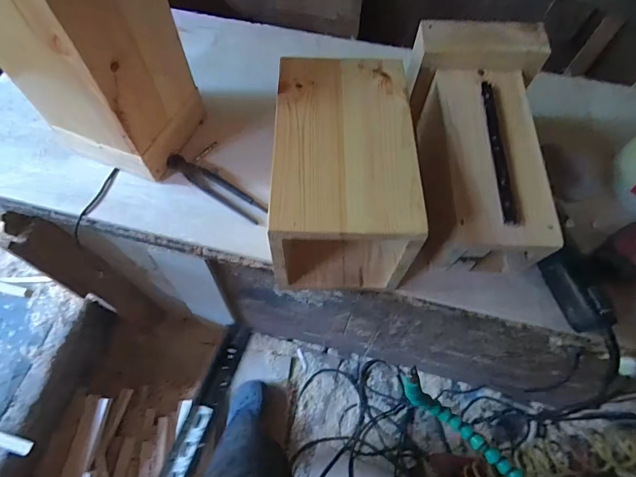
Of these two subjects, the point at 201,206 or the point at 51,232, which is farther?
the point at 51,232

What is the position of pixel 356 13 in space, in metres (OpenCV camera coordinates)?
(0.112, -0.658, 1.068)

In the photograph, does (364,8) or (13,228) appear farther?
(364,8)

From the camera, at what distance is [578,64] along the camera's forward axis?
1.05m

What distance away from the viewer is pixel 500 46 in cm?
60.3

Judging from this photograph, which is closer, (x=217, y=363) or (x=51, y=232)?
(x=217, y=363)

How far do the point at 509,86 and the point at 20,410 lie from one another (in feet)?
4.28

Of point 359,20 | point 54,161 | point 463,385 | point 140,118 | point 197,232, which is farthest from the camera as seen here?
point 463,385

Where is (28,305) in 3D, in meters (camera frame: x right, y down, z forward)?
(-0.810, 0.189, 1.015)

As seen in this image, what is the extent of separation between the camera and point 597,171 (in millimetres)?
749

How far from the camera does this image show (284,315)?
1.09 metres

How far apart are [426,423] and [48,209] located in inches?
49.46

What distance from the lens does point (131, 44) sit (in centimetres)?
52.5

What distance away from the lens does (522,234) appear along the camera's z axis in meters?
0.50

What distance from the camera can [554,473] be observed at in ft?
3.86

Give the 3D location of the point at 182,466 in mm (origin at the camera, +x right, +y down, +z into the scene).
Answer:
(-149, 249, 398)

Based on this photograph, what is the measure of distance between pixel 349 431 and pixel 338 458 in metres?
0.09

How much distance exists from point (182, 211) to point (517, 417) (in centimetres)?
124.0

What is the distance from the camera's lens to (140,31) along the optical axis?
0.53 metres

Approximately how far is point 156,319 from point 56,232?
0.60 m

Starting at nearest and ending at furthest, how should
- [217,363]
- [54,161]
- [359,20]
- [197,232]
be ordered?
[217,363] → [197,232] → [54,161] → [359,20]

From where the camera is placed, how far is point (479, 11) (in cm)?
98.7

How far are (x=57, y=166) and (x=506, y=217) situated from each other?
0.82 metres
